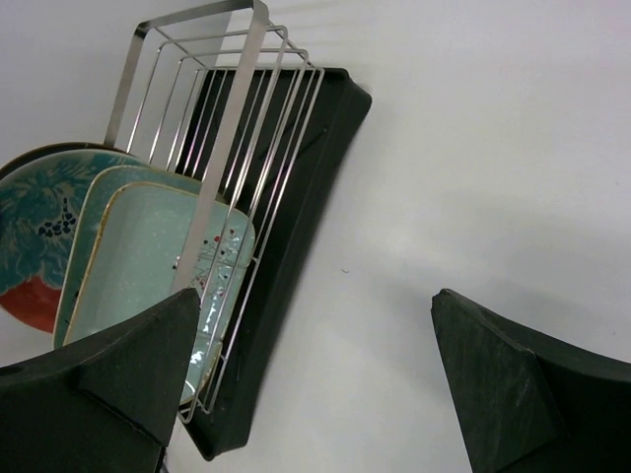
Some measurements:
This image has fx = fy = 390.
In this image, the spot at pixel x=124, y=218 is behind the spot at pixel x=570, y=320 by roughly 9 centimetres.
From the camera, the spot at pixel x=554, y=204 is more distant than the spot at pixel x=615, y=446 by 20 centimetres.
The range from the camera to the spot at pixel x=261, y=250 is 37 centimetres.
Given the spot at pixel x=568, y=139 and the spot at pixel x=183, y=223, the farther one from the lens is the spot at pixel x=183, y=223.
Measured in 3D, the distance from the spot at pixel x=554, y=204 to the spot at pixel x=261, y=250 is 24 centimetres.
